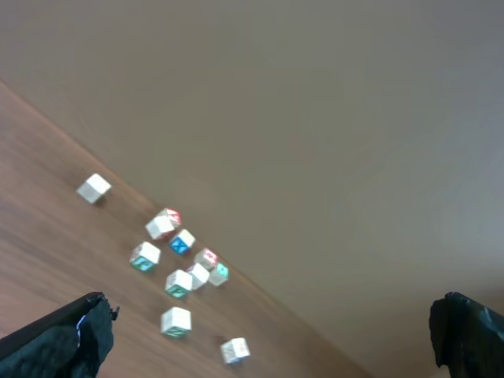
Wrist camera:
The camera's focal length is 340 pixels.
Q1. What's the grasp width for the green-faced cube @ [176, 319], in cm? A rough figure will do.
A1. approx. 4 centimeters

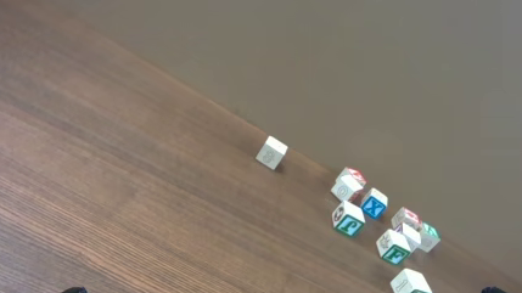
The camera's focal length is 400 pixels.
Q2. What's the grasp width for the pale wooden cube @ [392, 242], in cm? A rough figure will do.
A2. approx. 4 centimeters

